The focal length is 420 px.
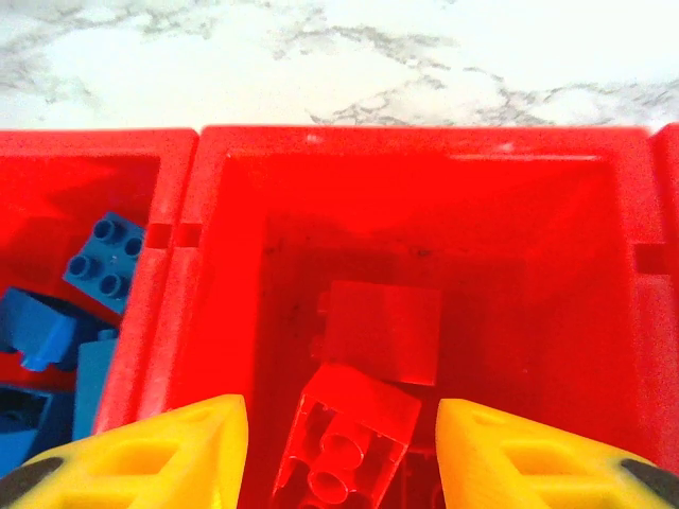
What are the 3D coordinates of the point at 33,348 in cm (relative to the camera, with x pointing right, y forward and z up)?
(-11.6, 15.6, -3.4)

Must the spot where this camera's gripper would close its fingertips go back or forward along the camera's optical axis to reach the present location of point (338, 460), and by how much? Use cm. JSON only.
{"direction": "forward", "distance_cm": 2.7}

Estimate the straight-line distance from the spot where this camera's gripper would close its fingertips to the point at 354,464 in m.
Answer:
0.035

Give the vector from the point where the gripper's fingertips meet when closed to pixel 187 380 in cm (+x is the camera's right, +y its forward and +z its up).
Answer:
(-3.9, 1.1, 0.5)

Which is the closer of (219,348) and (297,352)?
(219,348)

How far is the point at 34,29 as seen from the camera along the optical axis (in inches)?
10.49

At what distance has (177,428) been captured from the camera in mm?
73

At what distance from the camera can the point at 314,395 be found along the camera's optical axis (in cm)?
12.2

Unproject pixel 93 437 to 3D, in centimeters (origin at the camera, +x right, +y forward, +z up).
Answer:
(-4.2, 7.0, -3.0)

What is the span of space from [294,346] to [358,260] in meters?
0.043

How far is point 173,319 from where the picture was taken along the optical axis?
10.5 centimetres

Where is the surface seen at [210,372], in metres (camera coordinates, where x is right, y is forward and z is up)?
(-0.036, 0.116, -0.032)

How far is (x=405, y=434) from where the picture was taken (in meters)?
0.118

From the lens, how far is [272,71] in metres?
0.225

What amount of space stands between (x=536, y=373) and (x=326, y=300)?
78 millimetres

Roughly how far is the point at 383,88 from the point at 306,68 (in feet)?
0.146

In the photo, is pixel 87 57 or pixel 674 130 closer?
pixel 674 130

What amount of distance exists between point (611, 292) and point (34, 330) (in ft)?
0.633

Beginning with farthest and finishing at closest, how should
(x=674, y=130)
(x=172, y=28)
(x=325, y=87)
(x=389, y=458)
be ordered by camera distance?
(x=172, y=28) → (x=325, y=87) → (x=389, y=458) → (x=674, y=130)

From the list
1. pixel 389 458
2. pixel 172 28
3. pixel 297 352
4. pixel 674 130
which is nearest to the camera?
pixel 674 130

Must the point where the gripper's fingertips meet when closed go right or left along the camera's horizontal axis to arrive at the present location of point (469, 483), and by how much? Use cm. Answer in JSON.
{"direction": "right", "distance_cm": 2.1}

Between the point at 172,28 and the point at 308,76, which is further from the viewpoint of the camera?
the point at 172,28

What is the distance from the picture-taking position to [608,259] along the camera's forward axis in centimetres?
10.2

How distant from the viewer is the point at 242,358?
13.8 centimetres

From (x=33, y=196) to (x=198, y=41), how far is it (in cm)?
13.7

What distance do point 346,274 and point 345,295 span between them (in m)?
0.031

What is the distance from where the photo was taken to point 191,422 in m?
0.077
